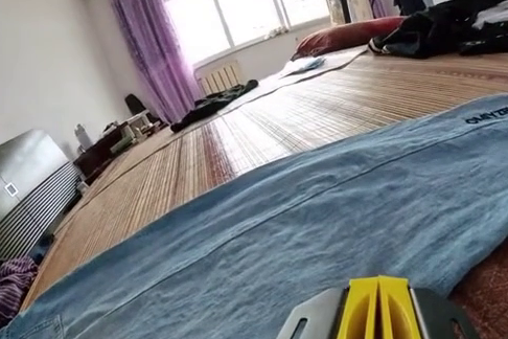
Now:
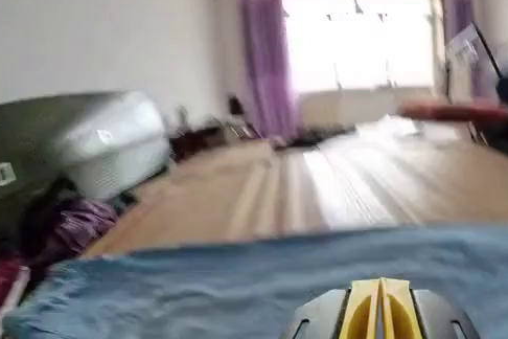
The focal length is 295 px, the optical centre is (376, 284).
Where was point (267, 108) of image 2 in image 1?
[165, 93]
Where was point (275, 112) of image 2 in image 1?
[175, 93]
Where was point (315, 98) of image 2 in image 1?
[211, 65]
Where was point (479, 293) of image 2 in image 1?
[383, 206]
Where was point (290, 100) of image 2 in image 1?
[187, 77]
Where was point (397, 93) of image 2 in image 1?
[294, 34]
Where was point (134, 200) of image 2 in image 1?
[51, 239]
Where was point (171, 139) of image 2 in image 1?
[77, 162]
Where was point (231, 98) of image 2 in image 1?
[127, 97]
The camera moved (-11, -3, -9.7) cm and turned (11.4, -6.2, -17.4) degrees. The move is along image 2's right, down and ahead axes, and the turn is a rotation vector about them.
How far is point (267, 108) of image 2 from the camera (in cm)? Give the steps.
Match in image 1: (165, 93)
Lens distortion: too large to triangulate
Depth by eye ≈ 523.3 cm
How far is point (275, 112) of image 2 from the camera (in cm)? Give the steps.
Match in image 1: (175, 93)
Lens distortion: too large to triangulate
Depth by eye ≈ 531.9 cm
